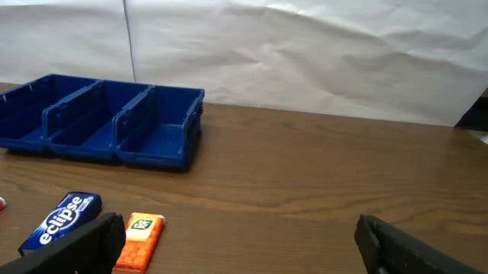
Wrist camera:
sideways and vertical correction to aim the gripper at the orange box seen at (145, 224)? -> It needs 10.9 cm to the left and 13.7 cm down.
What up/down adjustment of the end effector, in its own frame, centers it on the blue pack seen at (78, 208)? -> The gripper's vertical error to the blue pack seen at (78, 208), expressed in its own frame, is 12.3 cm down.
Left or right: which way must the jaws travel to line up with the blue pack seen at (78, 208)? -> Going by the photo, left.
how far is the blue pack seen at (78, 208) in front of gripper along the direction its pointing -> Estimated 12.7 cm.
